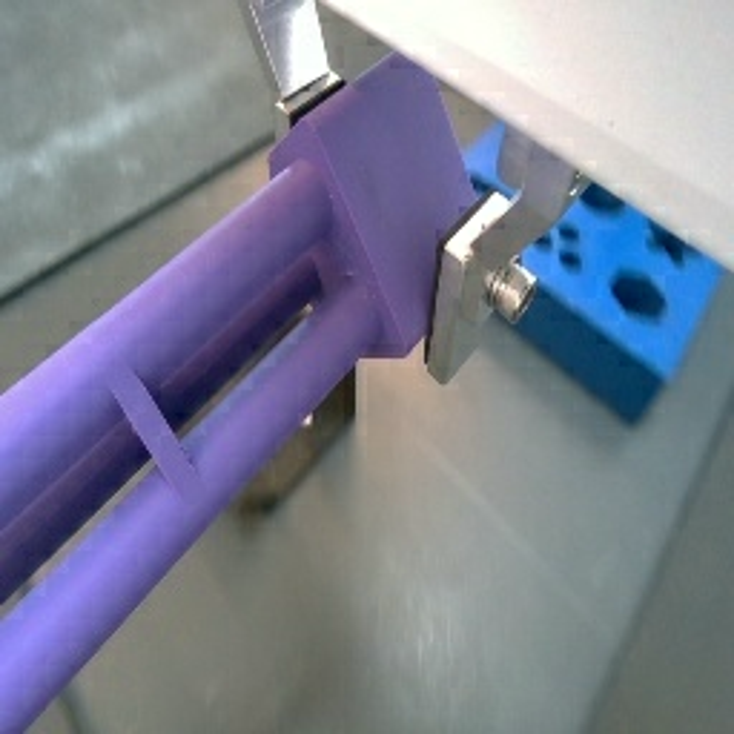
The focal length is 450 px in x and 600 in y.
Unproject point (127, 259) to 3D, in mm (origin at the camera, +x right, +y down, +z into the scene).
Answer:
(-226, -79, 435)

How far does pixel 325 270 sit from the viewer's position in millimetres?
124

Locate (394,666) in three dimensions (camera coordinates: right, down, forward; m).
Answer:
(0.022, 0.136, 0.269)

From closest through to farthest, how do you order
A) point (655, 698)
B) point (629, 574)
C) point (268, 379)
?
point (268, 379) → point (655, 698) → point (629, 574)

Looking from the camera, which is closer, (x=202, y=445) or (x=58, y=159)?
(x=202, y=445)

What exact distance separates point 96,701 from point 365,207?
0.276 m

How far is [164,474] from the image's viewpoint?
3.68 inches

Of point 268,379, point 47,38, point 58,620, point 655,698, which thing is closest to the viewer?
point 58,620

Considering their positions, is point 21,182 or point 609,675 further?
point 21,182

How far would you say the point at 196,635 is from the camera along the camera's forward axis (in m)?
0.275

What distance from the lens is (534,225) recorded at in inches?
3.84

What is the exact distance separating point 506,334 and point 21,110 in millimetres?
471

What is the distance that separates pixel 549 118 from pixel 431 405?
0.299 m

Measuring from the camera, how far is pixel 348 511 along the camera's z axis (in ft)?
1.034

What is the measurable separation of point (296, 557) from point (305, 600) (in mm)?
22

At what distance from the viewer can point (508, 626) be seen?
0.280 m

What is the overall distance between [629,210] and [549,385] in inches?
5.88

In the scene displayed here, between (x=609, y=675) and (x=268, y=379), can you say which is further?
(x=609, y=675)

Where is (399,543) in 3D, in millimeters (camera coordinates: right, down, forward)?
(28, 90, 305)

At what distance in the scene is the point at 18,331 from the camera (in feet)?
1.277

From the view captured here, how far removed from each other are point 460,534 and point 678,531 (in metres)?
0.151

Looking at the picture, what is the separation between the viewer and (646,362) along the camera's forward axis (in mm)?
318

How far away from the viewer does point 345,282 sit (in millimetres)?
121
